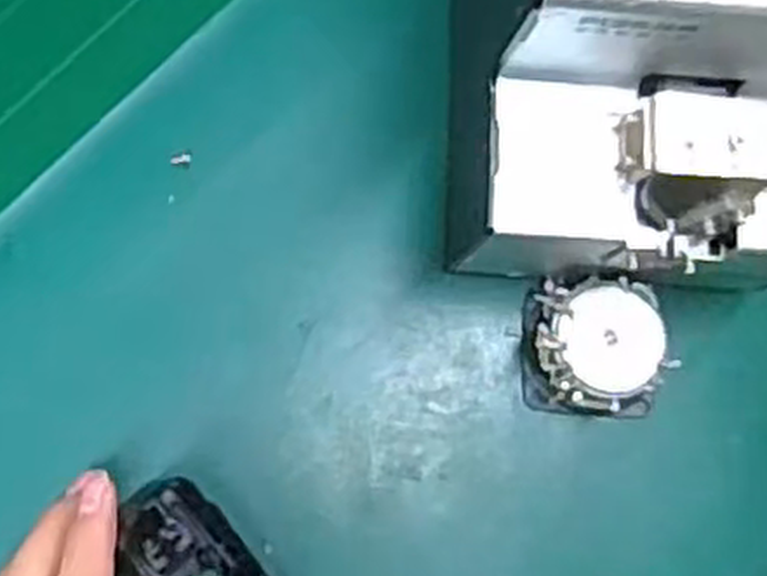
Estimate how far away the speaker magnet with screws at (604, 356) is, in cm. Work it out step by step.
Edge pixels: (519, 346), (669, 346)
Actual span ≈ 5.7 cm
Span in pixels = 669 - 519 = 150 px
Focal length ≈ 1110 px
Distance from the camera = focal length * actual span / span in pixels = 1110 * 5.7 / 150 = 42.2 cm
